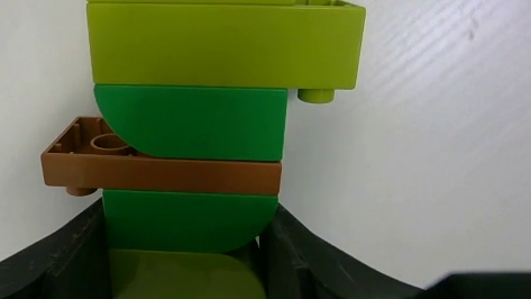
### So how long's the long strip? Use a full sentence.
Lengthwise, the long strip comes in at around 0.045 m.

### depth from camera for the long strip
Use a full sentence.
In camera coordinates, the long strip has a depth of 0.110 m.

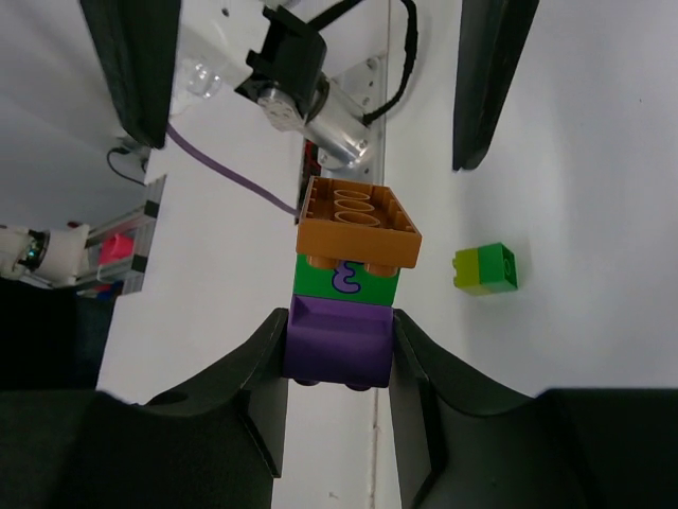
### depth from camera for the green-yellow lego
Use a full sentence.
In camera coordinates, the green-yellow lego has a depth of 0.324 m.

